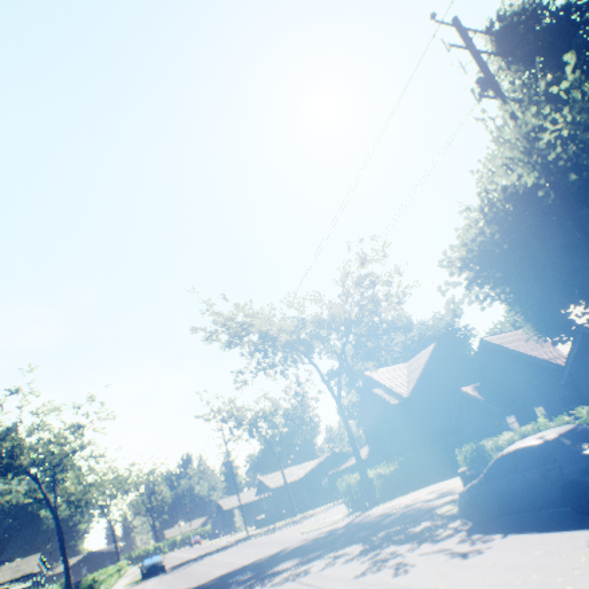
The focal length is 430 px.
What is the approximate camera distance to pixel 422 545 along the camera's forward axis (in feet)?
33.8

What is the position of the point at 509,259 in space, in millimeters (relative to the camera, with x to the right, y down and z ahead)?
(6699, -1051, 12730)

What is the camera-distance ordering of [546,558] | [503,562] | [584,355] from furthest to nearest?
[584,355] > [503,562] > [546,558]

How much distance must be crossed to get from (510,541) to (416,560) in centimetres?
229

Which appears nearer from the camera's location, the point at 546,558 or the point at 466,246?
the point at 546,558

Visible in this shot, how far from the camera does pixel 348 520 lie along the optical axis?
23.1 m

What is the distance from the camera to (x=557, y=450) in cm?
824

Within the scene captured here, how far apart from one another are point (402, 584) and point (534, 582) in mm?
3031

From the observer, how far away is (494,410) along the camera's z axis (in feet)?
85.2

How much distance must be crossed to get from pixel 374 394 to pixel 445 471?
954 centimetres

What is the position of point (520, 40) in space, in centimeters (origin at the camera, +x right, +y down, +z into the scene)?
(639, -702, 1205)

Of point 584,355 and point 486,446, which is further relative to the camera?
point 584,355

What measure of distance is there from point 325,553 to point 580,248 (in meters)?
13.1

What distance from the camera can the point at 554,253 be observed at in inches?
444

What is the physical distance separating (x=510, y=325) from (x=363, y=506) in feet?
155

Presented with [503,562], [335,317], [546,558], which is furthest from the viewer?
[335,317]

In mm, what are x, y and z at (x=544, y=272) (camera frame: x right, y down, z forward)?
(7244, -601, 11724)

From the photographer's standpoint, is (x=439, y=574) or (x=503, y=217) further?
(x=503, y=217)

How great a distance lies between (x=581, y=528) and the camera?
6.97m

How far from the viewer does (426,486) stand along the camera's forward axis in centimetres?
2708

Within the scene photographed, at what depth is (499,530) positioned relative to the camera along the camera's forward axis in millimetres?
8912

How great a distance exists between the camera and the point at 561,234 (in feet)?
36.7

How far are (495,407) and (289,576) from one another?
17792 millimetres
